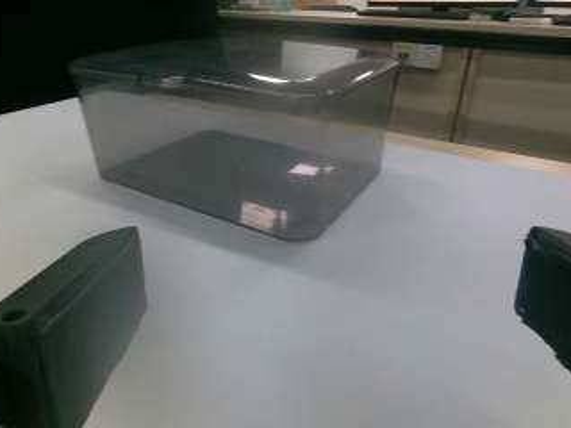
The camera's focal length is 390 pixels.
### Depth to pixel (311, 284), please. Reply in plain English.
From where the picture was taken, pixel (311, 284) is about 23.0 cm away.

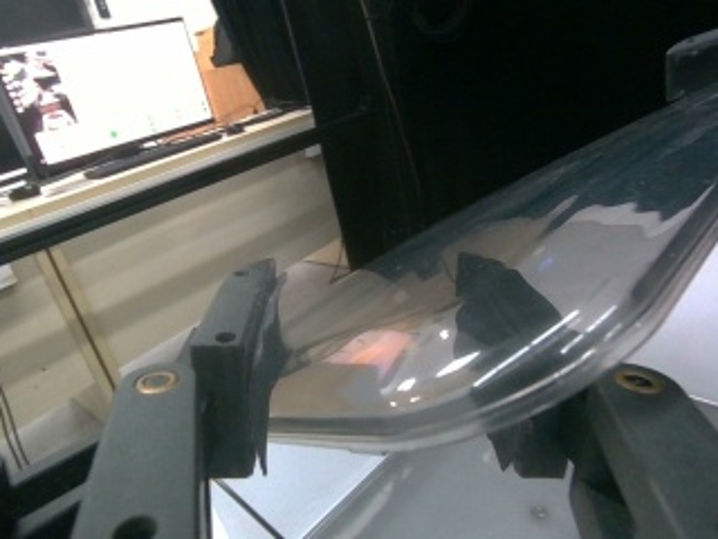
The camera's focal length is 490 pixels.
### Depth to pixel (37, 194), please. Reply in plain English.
From where the picture was taken, pixel (37, 194) is about 127.7 cm away.

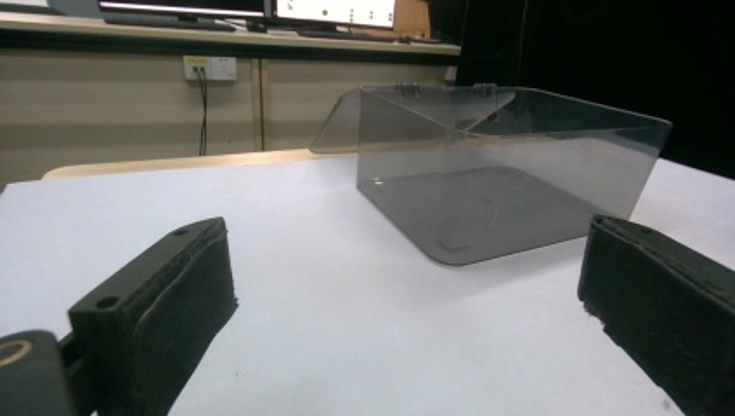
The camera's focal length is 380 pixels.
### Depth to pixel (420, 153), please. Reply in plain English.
From where the picture was taken, pixel (420, 153) is about 26.8 cm away.

